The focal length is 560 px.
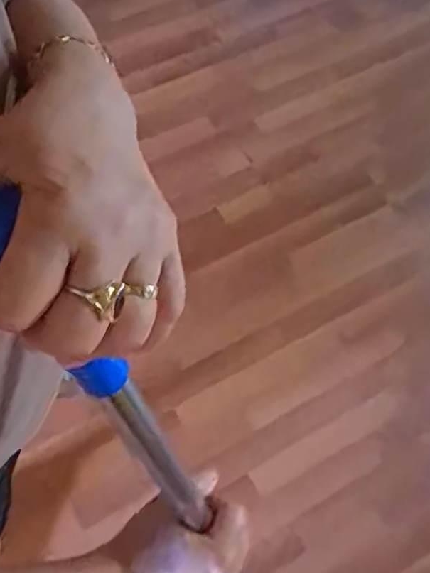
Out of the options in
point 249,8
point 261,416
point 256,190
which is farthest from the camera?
point 249,8

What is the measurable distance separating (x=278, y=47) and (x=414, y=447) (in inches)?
43.80

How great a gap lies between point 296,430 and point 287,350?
18.2cm

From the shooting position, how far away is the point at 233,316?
1370 millimetres

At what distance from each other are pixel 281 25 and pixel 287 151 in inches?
16.98

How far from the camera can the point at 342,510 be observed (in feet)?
4.48

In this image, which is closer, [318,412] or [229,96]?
[318,412]

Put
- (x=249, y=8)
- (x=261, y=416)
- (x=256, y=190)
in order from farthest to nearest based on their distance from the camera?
1. (x=249, y=8)
2. (x=256, y=190)
3. (x=261, y=416)

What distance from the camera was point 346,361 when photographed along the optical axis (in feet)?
4.54

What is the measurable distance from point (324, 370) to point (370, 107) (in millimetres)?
755

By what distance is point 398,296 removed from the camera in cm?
143.0

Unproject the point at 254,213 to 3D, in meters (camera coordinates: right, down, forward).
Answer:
(0.101, -0.198, 1.477)

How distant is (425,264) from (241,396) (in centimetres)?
57.1

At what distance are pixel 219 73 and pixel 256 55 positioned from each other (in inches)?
5.76

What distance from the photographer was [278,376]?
1339 mm

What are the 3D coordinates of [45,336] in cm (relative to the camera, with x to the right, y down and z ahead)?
(-6.3, 1.8, 20.2)

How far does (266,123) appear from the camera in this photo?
1.58 m

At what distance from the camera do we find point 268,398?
132.9 cm

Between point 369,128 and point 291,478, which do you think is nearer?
point 291,478

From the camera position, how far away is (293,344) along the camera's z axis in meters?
1.35

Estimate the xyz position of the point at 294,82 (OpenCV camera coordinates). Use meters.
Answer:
(0.225, -0.591, 1.582)

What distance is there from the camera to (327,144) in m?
1.53

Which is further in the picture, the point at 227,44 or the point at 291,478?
the point at 227,44
